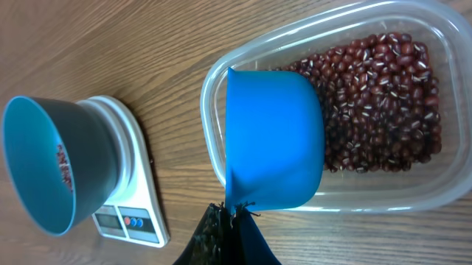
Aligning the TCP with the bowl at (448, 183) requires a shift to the right.
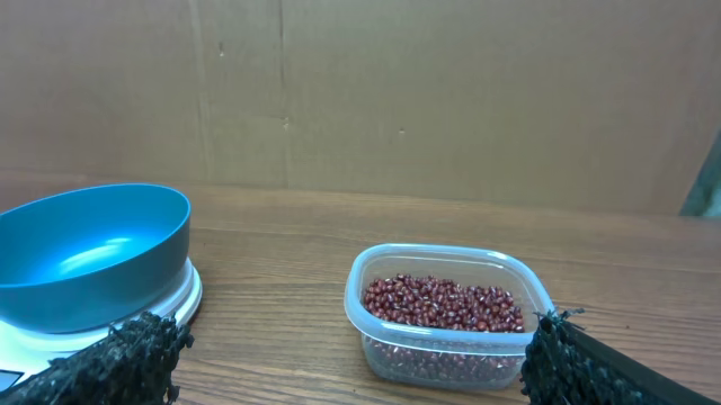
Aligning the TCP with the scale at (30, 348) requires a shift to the left.
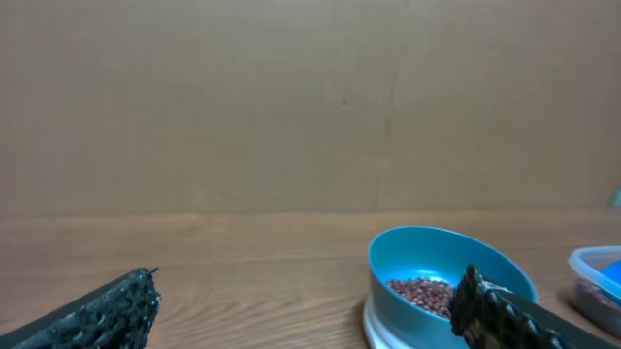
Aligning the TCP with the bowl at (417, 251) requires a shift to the right.
